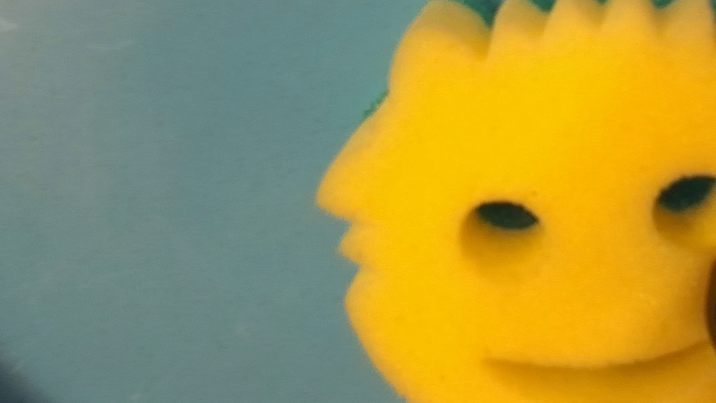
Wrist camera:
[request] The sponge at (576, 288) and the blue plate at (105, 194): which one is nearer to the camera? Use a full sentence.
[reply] In the comparison between the sponge at (576, 288) and the blue plate at (105, 194), the closer to the camera is the sponge.
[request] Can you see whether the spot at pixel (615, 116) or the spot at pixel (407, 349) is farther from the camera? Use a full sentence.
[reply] Between the spot at pixel (407, 349) and the spot at pixel (615, 116), the one that lies farther from the camera is the spot at pixel (407, 349).
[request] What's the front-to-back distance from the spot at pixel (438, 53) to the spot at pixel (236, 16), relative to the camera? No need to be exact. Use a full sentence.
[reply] The camera's distance to the spot at pixel (236, 16) is greater than its distance to the spot at pixel (438, 53) by 0.04 m.
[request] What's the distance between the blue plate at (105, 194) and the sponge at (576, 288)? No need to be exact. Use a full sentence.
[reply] The blue plate at (105, 194) and the sponge at (576, 288) are 0.11 m apart.
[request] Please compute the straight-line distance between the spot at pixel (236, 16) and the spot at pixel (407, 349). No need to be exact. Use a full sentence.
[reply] The vector from the spot at pixel (236, 16) to the spot at pixel (407, 349) has a length of 0.08 m.
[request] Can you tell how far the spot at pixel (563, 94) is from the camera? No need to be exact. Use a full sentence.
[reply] In this image, the depth of the spot at pixel (563, 94) is roughly 0.14 m.
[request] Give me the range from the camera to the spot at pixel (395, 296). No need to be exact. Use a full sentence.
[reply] The distance between the camera and the spot at pixel (395, 296) comes out to 0.16 m.
